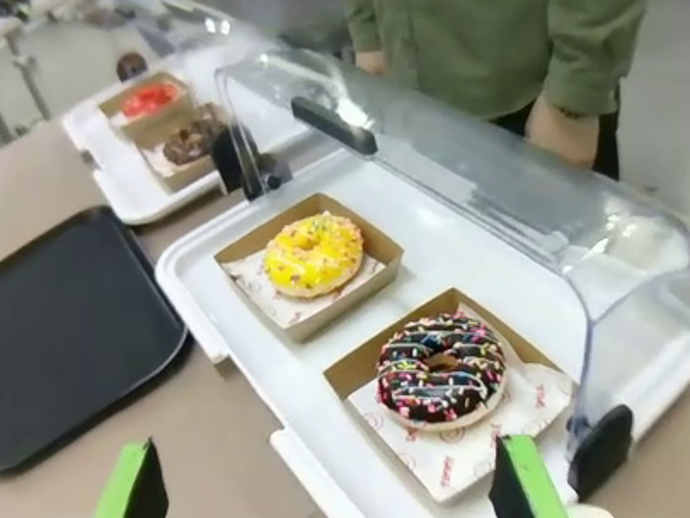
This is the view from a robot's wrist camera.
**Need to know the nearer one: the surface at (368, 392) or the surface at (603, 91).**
surface at (368, 392)

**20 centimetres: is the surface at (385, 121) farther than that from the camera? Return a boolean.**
true

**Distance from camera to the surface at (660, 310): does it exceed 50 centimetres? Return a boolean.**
false

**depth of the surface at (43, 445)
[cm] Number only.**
49.4

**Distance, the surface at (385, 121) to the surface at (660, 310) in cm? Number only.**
20.9

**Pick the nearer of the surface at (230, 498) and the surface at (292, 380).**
surface at (230, 498)

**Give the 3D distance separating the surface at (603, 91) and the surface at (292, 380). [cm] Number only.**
42.2

